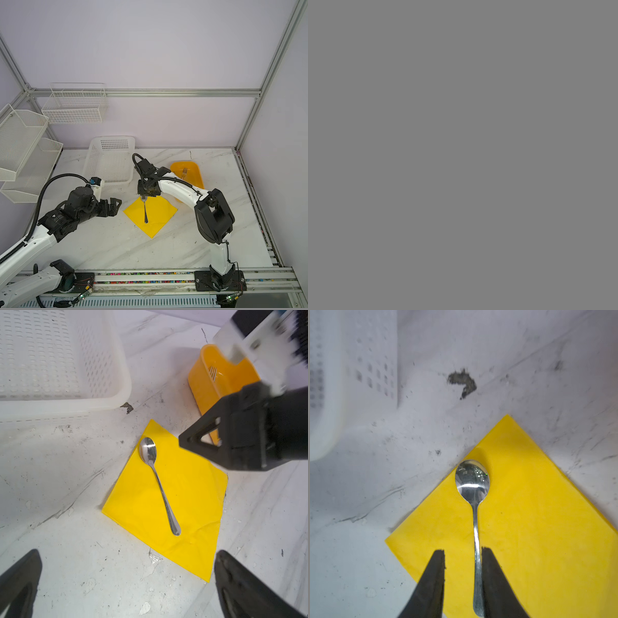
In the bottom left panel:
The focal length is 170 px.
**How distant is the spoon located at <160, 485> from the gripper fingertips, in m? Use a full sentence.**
Measured at the fingertips, my distance to the spoon located at <160, 485> is 0.217 m.

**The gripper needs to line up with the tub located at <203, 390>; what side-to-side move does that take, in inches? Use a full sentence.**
The horizontal offset in the image from the tool tip to the tub located at <203, 390> is 6.3 in to the right.

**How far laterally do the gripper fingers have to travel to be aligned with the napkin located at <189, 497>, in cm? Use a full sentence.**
The lateral move that lines the hand up with the napkin located at <189, 497> is 11.2 cm to the right.

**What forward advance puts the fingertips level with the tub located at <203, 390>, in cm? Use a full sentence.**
For the fingertips to be even with the tub located at <203, 390>, the arm must advance 33.3 cm.

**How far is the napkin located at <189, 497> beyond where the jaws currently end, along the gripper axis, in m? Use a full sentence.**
Depth-wise, along the approach, the napkin located at <189, 497> lies in front of the fingers by 0.195 m.

